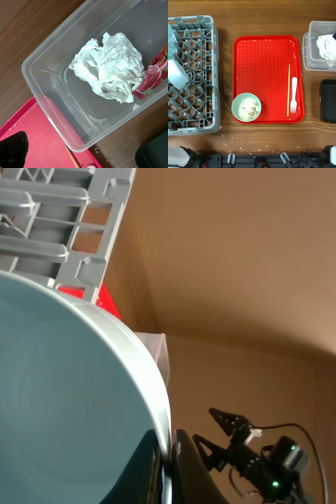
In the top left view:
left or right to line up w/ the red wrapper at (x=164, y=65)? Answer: Easy: right.
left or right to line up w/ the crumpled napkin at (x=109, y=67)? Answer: Pretty sure it's right.
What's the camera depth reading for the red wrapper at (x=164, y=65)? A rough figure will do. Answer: 11 inches, roughly.
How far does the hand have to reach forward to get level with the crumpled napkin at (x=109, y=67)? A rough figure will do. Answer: Roughly 8 inches ahead of the tips.
